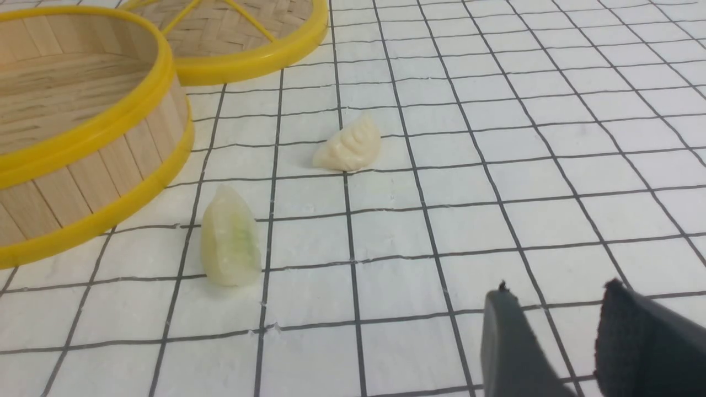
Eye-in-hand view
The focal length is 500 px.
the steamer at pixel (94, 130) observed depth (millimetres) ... 282
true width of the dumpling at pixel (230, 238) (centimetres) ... 3.2
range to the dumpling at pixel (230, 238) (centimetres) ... 27.6
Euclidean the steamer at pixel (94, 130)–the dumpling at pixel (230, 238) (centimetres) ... 9.8
